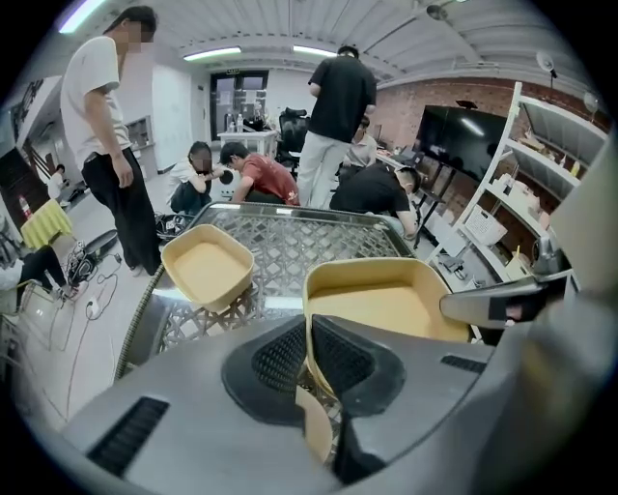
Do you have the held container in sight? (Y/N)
Y
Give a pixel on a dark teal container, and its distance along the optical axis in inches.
This photo doesn't show any dark teal container.
